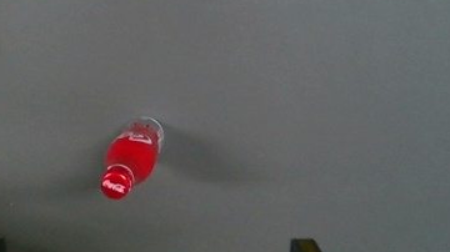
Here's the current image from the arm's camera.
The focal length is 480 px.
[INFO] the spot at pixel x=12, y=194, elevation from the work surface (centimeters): 0.0
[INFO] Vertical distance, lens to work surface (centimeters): 60.5
